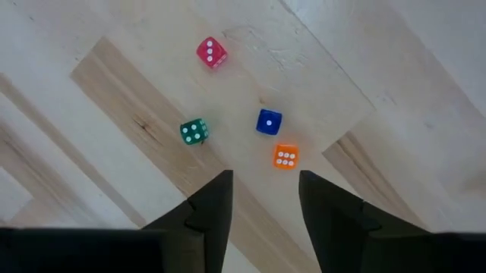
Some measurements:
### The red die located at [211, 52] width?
1.6 cm

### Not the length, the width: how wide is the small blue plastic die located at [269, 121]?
1.3 cm

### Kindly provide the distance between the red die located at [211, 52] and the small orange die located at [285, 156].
7.5 cm

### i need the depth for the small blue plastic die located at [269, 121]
14.8 cm

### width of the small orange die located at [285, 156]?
1.5 cm

